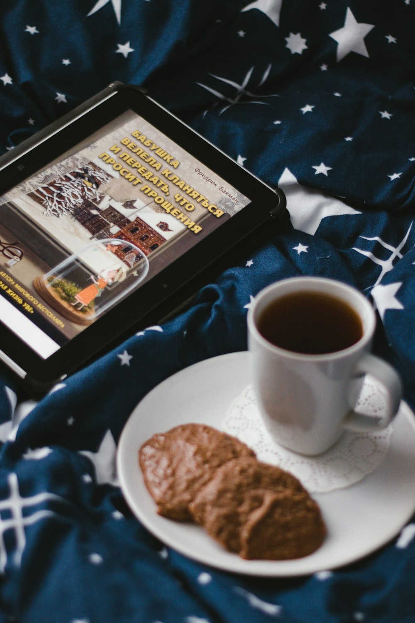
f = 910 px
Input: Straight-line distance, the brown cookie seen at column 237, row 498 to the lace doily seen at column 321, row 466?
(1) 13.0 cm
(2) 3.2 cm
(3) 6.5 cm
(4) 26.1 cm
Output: 3
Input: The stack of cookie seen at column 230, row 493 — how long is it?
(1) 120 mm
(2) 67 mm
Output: 1
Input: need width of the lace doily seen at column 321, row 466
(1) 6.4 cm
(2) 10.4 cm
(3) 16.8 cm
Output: 2
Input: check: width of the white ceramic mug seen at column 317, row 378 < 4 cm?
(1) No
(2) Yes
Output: 1
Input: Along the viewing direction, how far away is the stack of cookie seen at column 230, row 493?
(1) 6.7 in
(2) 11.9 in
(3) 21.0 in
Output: 3
